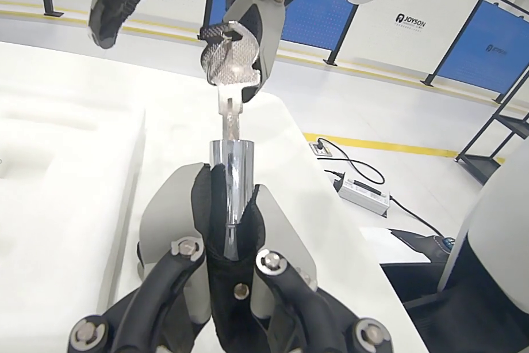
Find the chrome lock. Give the pixel, then the depth in cm.
Answer: (232, 164), 10.9 cm
Point to a key, then give the depth in cm.
Answer: (229, 61), 11.6 cm
